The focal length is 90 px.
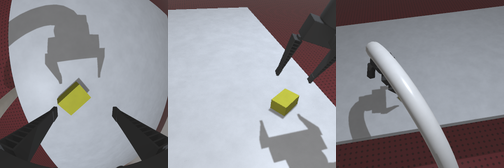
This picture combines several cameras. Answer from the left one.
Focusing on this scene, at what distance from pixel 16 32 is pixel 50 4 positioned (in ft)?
0.418

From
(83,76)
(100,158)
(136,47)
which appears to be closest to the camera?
(83,76)

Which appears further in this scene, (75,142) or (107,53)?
(75,142)

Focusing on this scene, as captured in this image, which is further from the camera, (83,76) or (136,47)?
(136,47)

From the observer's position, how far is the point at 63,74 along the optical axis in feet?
0.818

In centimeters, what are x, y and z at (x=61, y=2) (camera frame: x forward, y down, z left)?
(18.9, -24.4, 6.6)

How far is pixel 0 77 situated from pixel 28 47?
92.8cm

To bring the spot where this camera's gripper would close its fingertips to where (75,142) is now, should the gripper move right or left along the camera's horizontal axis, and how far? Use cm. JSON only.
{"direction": "left", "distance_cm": 3.7}

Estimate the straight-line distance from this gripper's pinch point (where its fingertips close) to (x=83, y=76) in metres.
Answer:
0.138

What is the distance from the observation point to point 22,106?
23.0 centimetres

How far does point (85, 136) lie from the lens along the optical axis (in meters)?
0.339

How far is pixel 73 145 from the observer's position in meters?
0.334

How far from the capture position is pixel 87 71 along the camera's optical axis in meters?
0.271

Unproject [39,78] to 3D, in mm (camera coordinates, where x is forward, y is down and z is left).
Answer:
(230, -15, 123)

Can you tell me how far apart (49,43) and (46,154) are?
171.0 centimetres

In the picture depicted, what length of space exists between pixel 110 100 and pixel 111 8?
350mm

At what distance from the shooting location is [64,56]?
238mm

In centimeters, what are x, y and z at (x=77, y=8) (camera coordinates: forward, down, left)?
(20.9, -23.0, 2.0)

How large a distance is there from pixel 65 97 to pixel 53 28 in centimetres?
19.2

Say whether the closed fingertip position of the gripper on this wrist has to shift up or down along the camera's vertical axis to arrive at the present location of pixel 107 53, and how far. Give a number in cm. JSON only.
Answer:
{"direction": "up", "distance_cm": 14.9}

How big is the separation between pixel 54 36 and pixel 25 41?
81 mm

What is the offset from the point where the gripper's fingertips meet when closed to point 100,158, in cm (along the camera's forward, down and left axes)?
(29.0, 43.4, -10.5)

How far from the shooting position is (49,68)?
23.3 cm

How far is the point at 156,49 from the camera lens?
36.8 cm

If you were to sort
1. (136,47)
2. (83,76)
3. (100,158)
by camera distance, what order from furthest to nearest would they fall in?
(100,158), (136,47), (83,76)

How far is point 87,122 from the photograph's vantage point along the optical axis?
0.321 meters

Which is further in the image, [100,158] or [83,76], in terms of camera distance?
[100,158]
